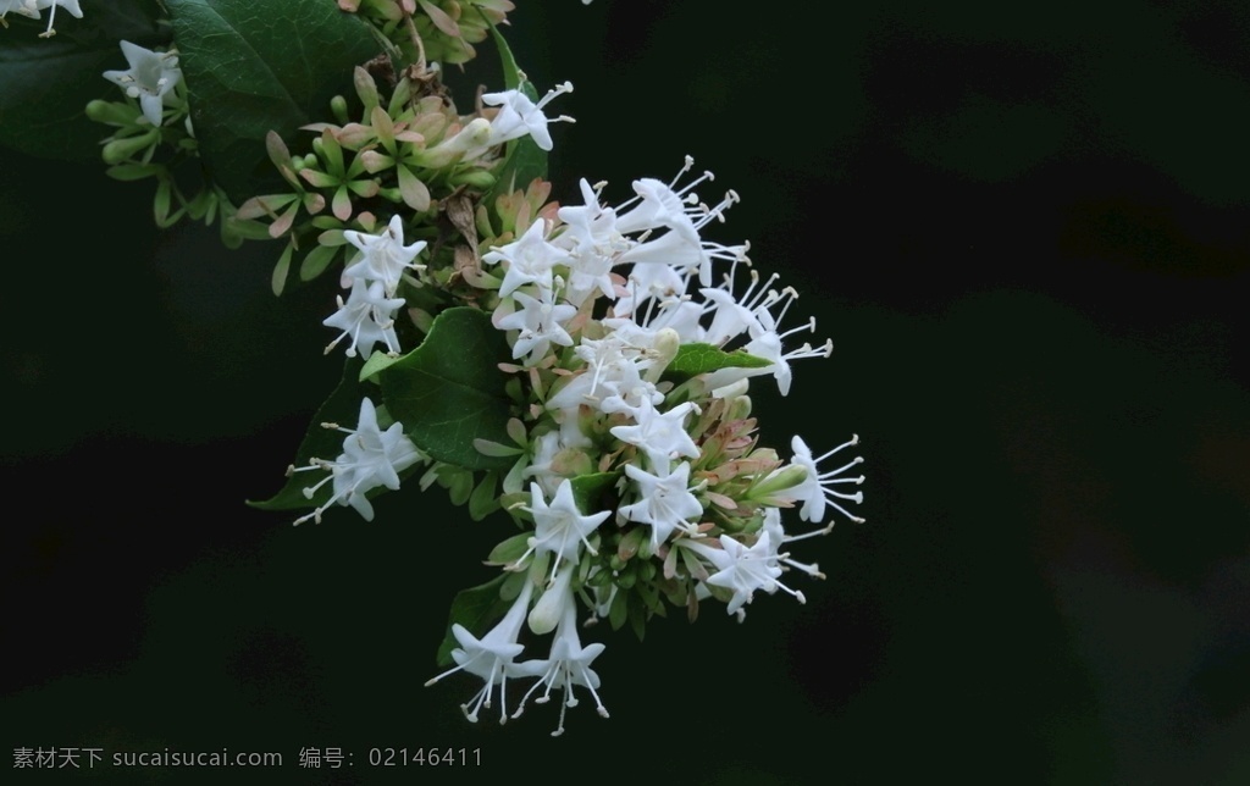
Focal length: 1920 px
[request] How long do you think the white flower located at <564, 660> is? Give it in millimetres. No need to be exact.
[reply] 21
[request] Does the green leaf located at <453, 389> surpass 40 mm in width?
[reply] No.
[request] Give your best guess for how wide the white flower located at <564, 660> is. Give it in millimetres. No need to be exact.
[reply] 10
